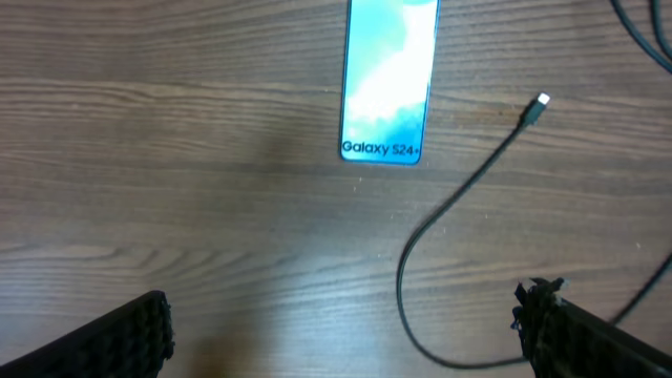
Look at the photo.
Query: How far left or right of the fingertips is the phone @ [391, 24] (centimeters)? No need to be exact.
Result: 5 centimeters right
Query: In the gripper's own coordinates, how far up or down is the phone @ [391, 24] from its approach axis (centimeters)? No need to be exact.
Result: 7 centimeters up
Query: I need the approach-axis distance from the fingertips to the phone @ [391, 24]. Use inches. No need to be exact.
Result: about 10 inches
